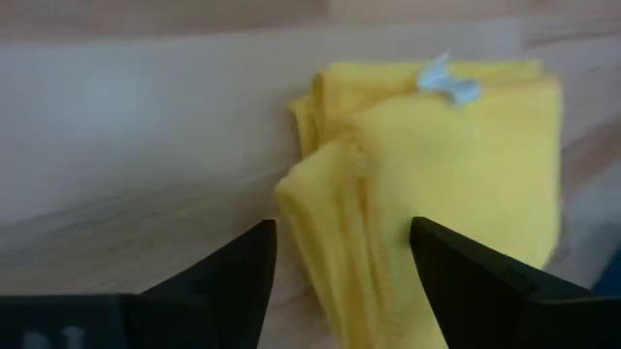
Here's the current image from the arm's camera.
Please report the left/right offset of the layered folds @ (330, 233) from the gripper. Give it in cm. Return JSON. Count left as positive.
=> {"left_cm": 0.5}
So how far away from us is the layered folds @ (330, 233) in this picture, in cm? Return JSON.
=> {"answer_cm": 9.8}
